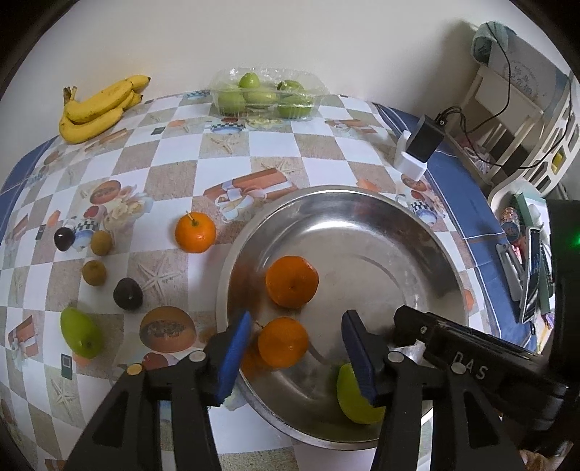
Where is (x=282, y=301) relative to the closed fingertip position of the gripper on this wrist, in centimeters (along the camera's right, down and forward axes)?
(-0.8, 0.0, 3.2)

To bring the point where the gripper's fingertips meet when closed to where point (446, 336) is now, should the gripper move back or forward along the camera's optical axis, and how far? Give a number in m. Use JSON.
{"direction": "back", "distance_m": 0.048}

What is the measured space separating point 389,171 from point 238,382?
328mm

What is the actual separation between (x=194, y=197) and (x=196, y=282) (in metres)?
0.096

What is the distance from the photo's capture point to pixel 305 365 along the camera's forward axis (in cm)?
16.3

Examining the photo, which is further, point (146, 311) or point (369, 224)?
point (369, 224)

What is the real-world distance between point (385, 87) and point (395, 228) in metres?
0.431

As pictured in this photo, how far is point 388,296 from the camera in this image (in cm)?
20.4

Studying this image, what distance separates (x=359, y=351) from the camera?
0.083 m

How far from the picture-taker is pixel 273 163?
25.7cm

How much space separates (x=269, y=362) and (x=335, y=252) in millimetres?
120

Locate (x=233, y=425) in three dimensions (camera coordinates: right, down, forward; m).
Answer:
(-0.047, 0.132, 0.130)

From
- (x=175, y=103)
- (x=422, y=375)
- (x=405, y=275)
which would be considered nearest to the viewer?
(x=422, y=375)

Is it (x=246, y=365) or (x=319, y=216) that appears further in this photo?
(x=319, y=216)

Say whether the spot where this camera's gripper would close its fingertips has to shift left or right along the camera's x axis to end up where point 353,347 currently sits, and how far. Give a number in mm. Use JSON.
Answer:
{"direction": "right", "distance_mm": 27}

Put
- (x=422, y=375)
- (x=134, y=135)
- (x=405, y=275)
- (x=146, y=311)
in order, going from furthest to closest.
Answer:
(x=134, y=135), (x=405, y=275), (x=146, y=311), (x=422, y=375)

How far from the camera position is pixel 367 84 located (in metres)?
0.390

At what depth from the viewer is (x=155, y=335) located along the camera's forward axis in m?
0.151

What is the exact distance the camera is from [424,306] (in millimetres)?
203

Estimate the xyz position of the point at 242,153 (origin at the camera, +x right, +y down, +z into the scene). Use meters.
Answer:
(-0.065, -0.129, 0.257)

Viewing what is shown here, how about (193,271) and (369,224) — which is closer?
(193,271)

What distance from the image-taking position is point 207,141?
0.853 feet

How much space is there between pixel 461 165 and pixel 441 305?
41.5cm

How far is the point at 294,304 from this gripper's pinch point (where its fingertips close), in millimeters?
33

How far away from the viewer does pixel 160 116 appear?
284 mm

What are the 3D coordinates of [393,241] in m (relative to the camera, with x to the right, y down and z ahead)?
(0.109, -0.015, 0.229)

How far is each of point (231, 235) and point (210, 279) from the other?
1.85 inches
